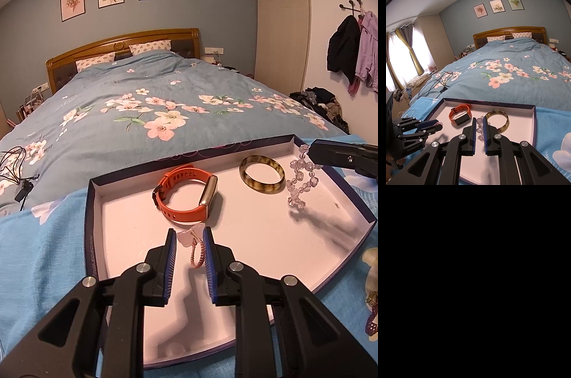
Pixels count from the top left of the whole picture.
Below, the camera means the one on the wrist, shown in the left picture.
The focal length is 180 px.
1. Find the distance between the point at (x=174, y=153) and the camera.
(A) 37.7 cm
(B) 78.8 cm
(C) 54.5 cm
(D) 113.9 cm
A
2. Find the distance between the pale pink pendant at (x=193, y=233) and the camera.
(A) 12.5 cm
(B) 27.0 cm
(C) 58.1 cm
A
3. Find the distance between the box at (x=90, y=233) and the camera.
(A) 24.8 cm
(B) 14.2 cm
B
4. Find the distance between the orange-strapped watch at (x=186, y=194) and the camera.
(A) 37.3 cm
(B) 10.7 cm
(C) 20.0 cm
C
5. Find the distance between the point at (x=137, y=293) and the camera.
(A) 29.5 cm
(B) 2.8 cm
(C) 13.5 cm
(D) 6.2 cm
D
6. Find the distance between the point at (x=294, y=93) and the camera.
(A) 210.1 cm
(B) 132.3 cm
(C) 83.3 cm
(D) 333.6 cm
B
